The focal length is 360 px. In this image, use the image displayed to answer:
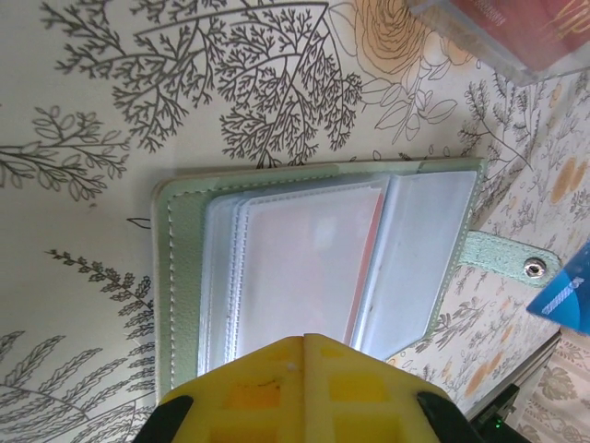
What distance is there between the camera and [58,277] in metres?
0.076

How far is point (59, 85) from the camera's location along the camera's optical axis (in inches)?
2.52

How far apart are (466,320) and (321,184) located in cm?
21.3

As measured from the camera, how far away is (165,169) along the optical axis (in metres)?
0.082

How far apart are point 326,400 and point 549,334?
64.2 cm

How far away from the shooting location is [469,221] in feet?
0.605

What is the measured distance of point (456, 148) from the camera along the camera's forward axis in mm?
161

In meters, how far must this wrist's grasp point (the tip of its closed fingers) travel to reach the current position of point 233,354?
0.025

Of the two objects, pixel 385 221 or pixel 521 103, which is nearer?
pixel 385 221

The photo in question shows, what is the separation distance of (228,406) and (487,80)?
164 mm

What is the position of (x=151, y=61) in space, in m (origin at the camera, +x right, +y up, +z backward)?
(-0.030, 0.032, -0.072)

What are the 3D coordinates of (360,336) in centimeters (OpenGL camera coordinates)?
(2.7, -4.9, -15.3)

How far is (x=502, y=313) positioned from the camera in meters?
0.322

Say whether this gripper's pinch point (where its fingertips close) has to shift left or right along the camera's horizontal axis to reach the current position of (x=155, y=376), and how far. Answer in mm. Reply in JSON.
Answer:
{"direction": "left", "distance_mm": 42}

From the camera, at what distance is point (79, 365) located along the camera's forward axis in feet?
0.282

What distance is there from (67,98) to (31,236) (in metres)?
0.028

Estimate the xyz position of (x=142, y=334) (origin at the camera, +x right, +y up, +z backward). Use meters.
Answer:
(-0.041, -0.030, -0.094)

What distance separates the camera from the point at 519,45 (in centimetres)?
13.8

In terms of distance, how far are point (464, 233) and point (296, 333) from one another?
0.110 meters

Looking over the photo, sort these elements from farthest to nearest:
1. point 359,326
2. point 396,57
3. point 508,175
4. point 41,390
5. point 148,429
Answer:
point 508,175
point 359,326
point 396,57
point 41,390
point 148,429

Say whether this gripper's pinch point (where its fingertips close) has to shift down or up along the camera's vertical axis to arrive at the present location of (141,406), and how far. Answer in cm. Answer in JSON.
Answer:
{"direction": "down", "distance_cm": 1.9}

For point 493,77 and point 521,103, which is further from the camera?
point 521,103

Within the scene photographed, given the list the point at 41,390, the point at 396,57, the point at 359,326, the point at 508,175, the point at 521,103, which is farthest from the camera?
the point at 508,175

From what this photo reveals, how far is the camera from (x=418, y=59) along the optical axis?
12.3cm

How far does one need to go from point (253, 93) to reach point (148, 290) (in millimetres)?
56

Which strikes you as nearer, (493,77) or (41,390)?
(41,390)

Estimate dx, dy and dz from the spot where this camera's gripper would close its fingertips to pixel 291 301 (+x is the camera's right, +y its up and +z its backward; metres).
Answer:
(-0.004, 0.009, -0.021)
